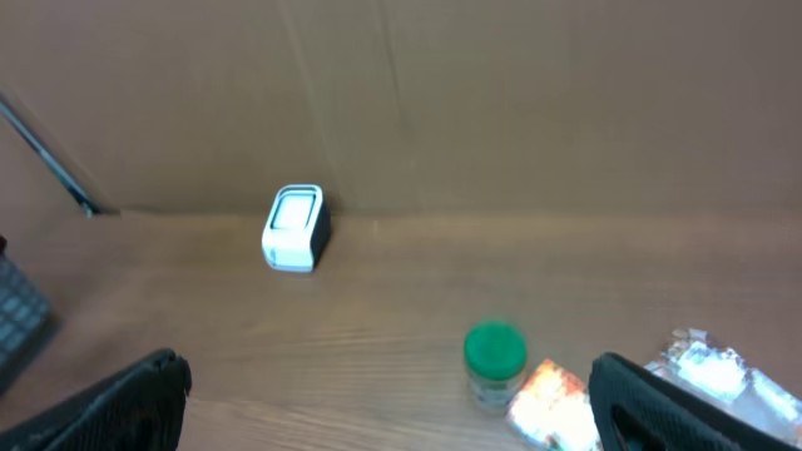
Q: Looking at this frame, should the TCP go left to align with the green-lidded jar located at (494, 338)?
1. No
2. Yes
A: 1
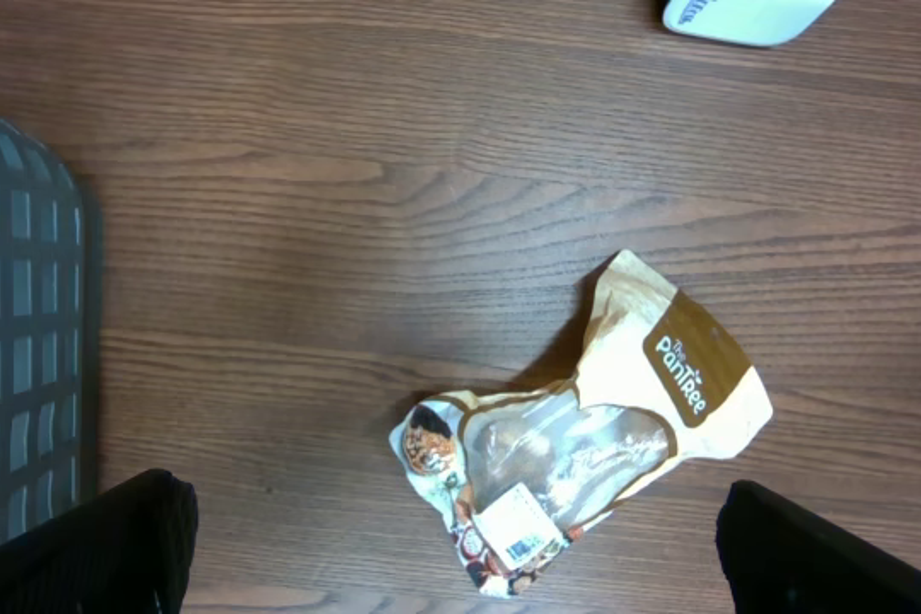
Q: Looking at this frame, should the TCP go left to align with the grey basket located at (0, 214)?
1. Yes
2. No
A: 1
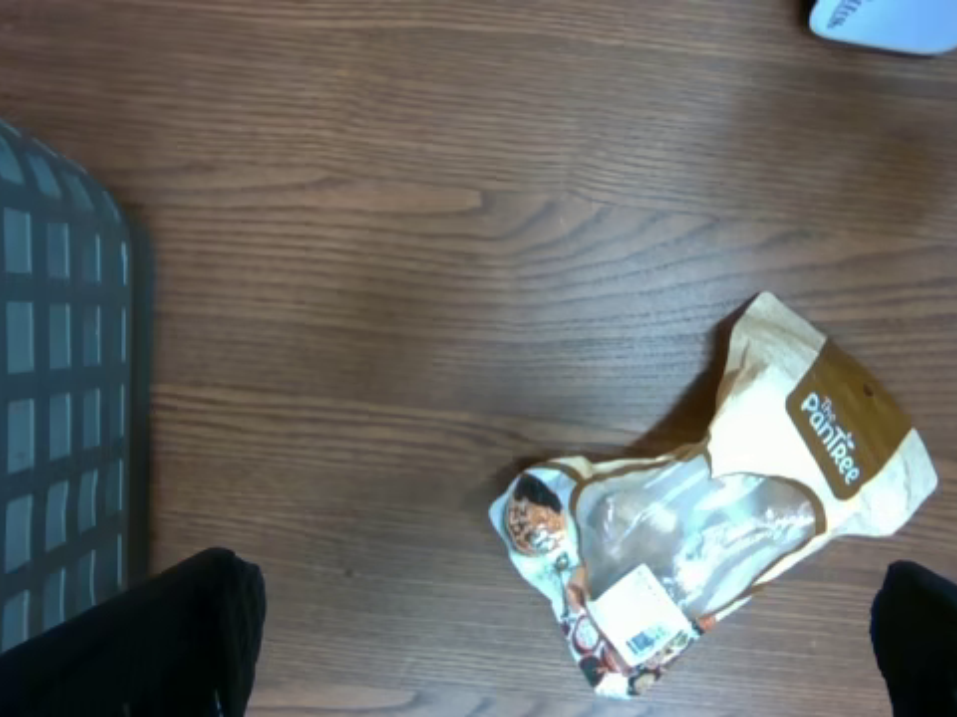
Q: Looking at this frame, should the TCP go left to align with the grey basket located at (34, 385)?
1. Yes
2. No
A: 1
